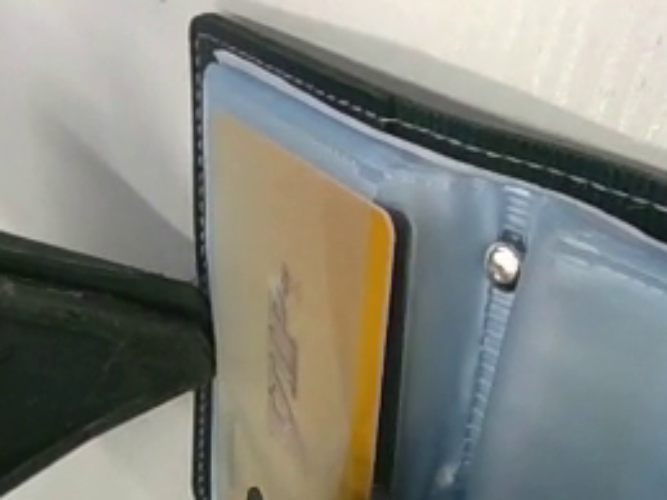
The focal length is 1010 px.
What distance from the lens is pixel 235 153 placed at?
6.63 inches

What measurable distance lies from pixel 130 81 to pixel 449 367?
10.9 centimetres

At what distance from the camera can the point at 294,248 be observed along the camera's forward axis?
15.6 cm

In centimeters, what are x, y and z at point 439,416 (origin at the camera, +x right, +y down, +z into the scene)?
(1.5, 2.3, 13.7)

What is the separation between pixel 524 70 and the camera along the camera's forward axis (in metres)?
0.130

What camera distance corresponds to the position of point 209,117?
0.175 meters

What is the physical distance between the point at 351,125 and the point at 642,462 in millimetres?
61

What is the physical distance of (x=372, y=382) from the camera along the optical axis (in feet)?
0.469

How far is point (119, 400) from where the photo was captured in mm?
186

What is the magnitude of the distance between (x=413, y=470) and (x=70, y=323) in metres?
0.069

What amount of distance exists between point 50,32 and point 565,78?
0.491 ft

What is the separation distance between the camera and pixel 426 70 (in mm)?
144

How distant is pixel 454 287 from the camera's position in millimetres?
132

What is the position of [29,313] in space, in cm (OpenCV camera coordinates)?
(-5.2, 1.1, 17.4)

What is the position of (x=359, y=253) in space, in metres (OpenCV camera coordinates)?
(0.004, 0.001, 0.141)

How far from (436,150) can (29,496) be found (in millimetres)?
234

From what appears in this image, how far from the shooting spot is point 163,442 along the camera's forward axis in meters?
0.231

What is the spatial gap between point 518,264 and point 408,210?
0.019 metres
